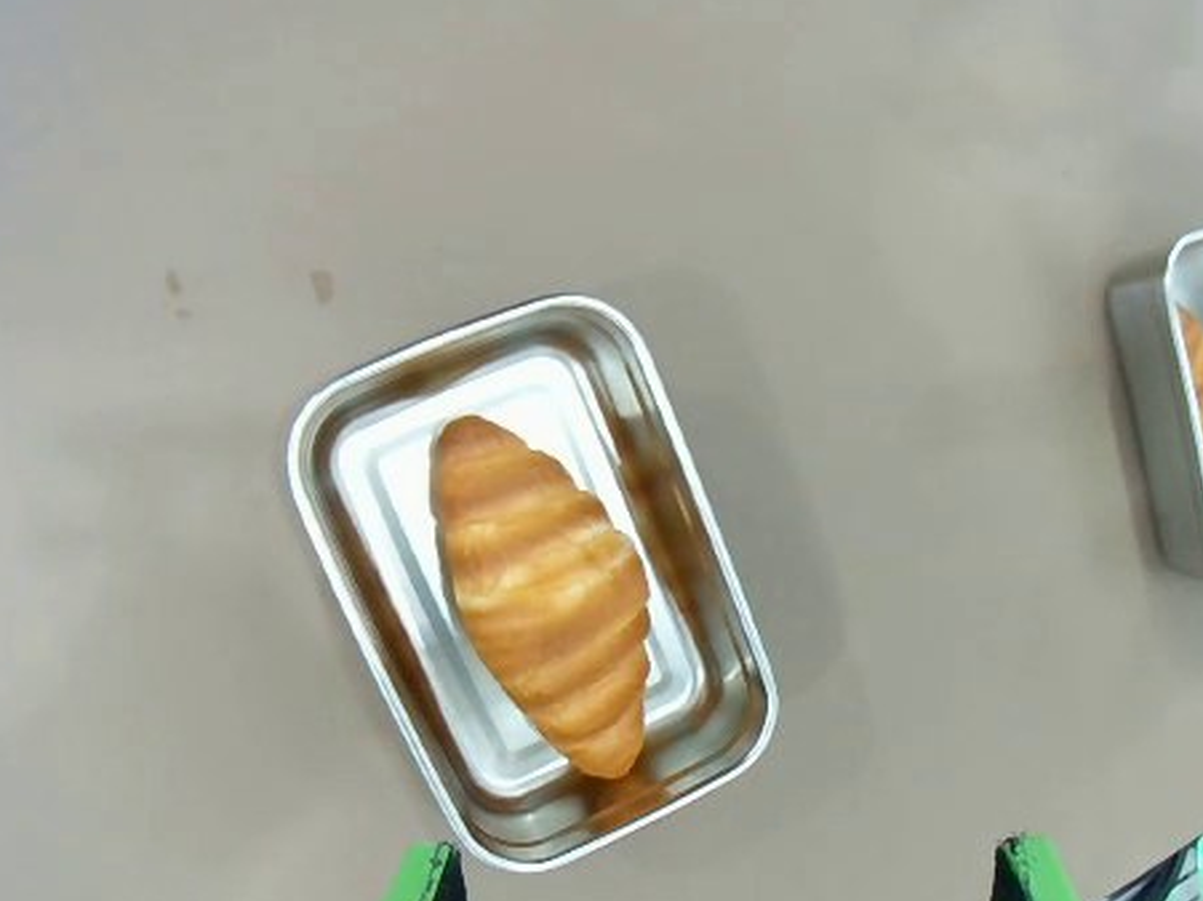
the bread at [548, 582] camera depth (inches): 13
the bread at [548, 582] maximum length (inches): 5
